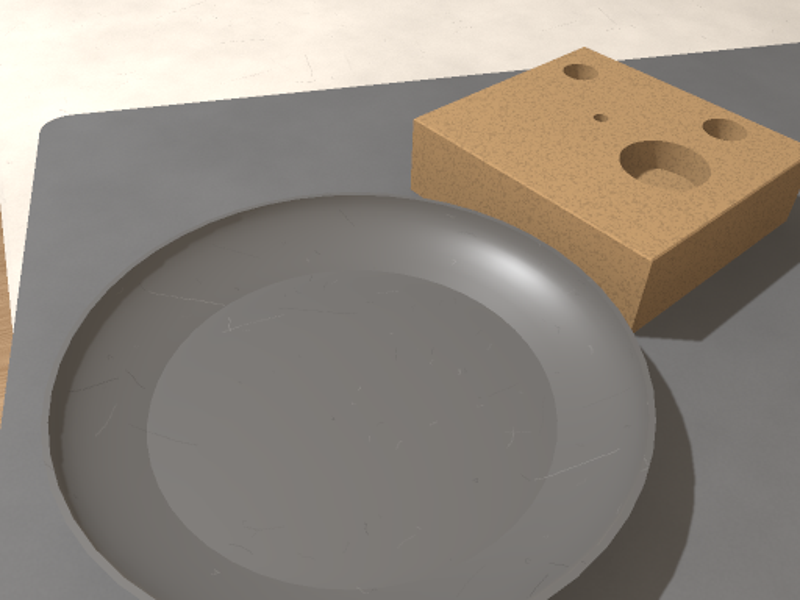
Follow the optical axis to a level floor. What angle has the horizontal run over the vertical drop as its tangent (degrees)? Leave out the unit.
48

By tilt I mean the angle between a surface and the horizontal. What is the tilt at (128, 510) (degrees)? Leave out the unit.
29

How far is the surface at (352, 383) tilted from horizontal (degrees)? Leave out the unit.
0

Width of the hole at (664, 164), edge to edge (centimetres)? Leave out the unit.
2.7

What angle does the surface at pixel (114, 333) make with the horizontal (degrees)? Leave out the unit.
37

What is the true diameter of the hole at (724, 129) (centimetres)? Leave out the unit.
1.4

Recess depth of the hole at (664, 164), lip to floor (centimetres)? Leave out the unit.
1.0

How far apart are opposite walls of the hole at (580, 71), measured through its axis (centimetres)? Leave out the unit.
1.2

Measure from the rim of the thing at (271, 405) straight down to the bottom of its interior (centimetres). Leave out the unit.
1.4

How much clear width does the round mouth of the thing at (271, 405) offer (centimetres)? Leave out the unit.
13.7

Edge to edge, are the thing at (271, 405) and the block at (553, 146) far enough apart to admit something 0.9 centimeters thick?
nope

